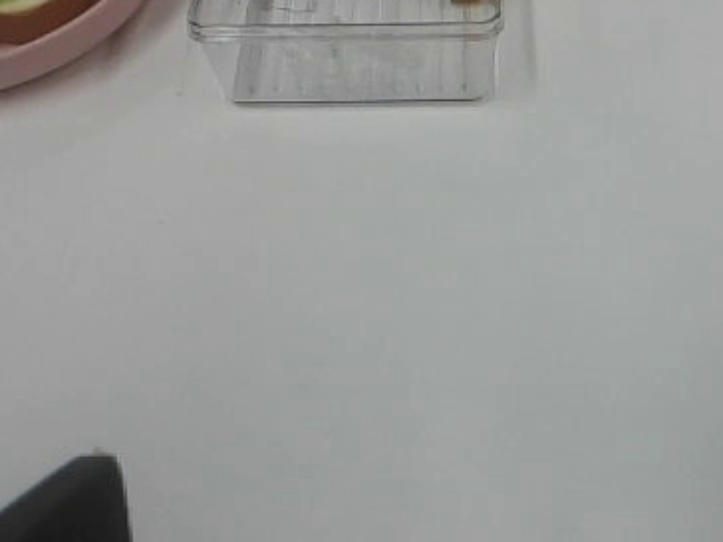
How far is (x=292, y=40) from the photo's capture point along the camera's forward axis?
1.378 feet

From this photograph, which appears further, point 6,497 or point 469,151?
point 469,151

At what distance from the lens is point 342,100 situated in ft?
1.481

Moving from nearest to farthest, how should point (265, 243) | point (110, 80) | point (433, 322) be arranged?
point (433, 322)
point (265, 243)
point (110, 80)

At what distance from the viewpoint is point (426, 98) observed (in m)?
0.447

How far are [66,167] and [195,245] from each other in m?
0.076

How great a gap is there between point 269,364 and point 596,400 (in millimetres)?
123

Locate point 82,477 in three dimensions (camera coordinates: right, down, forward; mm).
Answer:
(-30, 22, 112)

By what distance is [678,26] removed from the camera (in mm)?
462

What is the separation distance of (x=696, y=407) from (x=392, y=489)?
11.3cm

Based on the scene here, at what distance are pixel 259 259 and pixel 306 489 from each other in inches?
4.03

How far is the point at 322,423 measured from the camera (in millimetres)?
364

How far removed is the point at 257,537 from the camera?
343 millimetres

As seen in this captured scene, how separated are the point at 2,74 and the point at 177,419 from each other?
19.0 cm

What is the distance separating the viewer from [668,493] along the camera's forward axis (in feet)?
1.098

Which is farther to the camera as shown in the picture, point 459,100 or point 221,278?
point 459,100

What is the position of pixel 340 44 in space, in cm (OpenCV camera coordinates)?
(-0.9, -9.5, 42.0)

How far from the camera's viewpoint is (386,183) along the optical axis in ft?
1.396

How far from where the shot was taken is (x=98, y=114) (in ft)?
1.525

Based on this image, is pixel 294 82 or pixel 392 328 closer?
pixel 392 328

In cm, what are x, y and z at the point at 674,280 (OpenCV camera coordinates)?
(12.3, 0.4, 38.2)

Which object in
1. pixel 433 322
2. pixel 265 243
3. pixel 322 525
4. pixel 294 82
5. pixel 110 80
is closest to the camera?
pixel 322 525

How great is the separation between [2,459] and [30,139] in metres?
0.155
